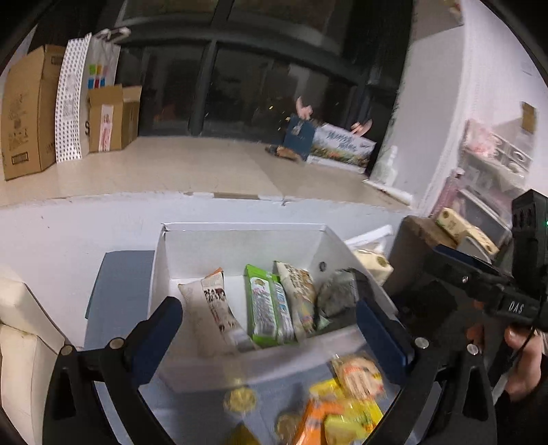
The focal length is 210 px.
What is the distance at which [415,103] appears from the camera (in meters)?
0.55

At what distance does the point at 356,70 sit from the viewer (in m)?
0.72

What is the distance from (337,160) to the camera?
0.76m

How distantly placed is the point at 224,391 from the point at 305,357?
0.12 m

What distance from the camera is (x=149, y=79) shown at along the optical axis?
0.55 m

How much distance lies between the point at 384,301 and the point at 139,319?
0.36 m

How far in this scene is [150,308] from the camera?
0.17 metres

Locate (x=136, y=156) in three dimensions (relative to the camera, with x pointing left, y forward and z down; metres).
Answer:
(0.369, 0.464, -0.221)

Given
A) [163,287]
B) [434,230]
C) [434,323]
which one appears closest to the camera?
[163,287]

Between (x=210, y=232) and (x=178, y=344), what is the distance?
174 millimetres

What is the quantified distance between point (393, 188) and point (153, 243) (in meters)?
0.78

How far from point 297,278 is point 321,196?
221 mm

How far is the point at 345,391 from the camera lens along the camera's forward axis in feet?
0.72

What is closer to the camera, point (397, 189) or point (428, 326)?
point (397, 189)

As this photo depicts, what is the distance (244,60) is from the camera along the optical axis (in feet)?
2.05

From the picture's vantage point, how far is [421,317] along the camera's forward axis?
1046 millimetres

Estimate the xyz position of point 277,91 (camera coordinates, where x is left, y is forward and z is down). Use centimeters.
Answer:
(-3.0, 75.1, -62.6)

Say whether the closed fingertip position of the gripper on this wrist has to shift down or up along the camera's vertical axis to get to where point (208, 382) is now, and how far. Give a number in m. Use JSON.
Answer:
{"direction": "down", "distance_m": 0.123}

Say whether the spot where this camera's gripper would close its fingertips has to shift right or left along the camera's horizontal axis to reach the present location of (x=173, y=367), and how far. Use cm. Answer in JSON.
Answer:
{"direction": "left", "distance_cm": 7.9}

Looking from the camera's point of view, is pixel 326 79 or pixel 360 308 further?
pixel 326 79

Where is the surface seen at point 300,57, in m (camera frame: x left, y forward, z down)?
(-0.126, 0.639, -0.755)

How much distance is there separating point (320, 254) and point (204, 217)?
9.21 inches

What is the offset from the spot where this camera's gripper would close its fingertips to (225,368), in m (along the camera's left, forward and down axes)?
(0.039, 0.026, 0.081)

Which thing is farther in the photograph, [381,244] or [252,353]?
[381,244]

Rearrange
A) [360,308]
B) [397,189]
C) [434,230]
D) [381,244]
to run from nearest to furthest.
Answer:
[360,308]
[381,244]
[434,230]
[397,189]

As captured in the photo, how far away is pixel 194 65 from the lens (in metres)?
0.58

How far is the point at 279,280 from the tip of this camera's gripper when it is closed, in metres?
0.25
